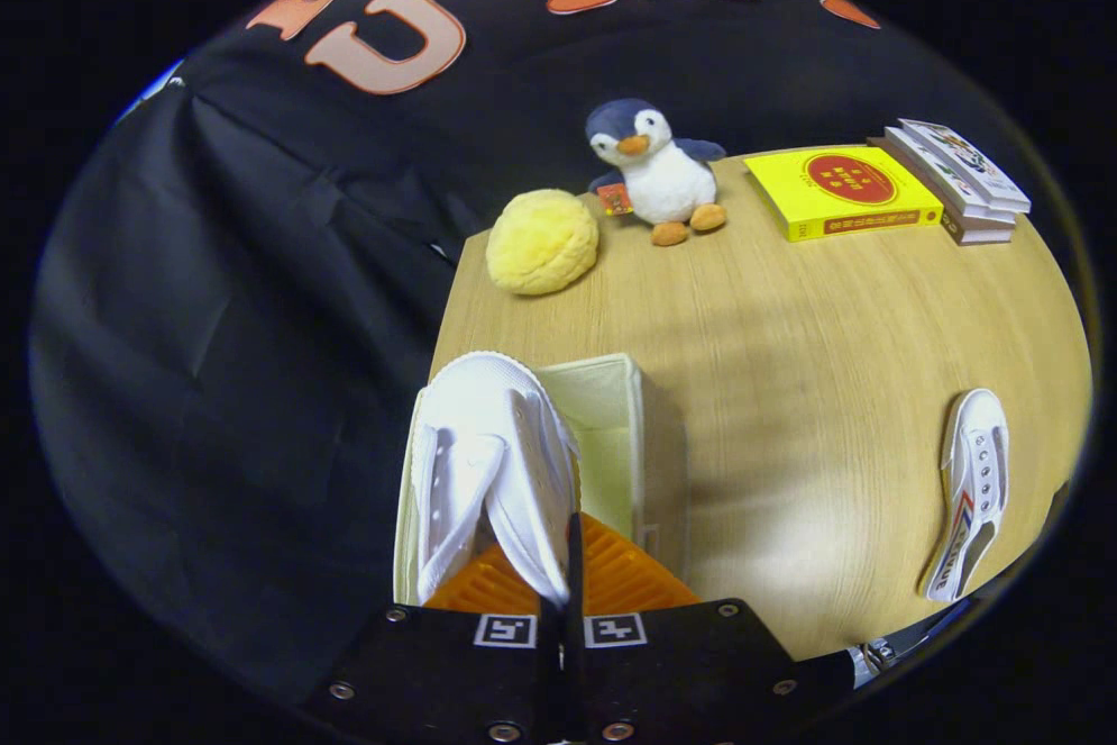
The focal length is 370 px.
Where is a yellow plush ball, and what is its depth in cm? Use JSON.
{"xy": [542, 243], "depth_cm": 43.3}
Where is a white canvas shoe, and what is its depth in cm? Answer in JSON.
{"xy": [486, 460], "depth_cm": 12.2}
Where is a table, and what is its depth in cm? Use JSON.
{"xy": [817, 330], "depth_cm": 31.9}
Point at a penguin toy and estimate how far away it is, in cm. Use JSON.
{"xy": [658, 171], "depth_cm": 38.1}
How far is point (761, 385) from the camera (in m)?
0.33
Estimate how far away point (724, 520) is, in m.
0.29
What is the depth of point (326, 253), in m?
0.73
